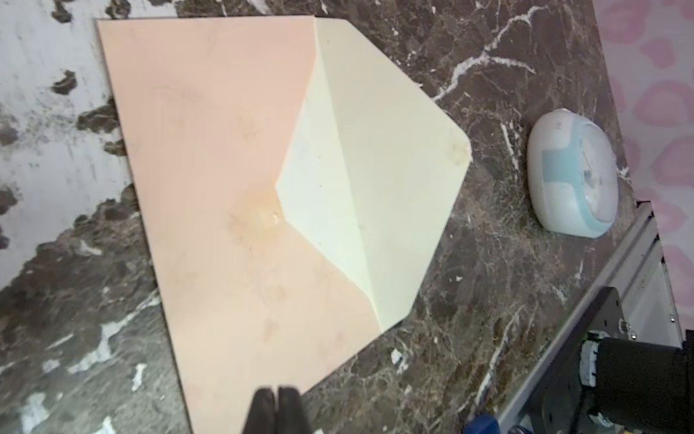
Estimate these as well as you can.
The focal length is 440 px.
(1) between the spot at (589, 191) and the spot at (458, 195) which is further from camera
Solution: The spot at (589, 191), it's more distant.
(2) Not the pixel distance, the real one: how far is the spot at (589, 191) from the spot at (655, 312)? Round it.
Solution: 31 cm
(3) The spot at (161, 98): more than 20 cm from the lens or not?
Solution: No.
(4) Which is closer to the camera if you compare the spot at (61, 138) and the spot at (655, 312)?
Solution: The spot at (61, 138) is nearer the lens.
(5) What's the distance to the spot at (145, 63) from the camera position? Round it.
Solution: Its depth is about 15 cm.
